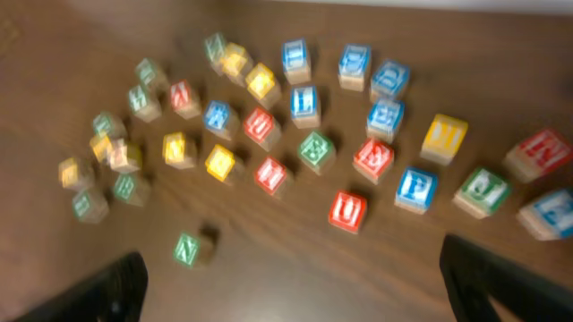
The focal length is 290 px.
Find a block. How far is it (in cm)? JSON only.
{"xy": [448, 129], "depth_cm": 28.5}
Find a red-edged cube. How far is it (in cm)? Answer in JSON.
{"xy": [349, 206], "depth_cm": 29.4}
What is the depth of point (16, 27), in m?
0.709
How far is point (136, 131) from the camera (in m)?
0.466
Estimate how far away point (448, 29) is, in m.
0.349
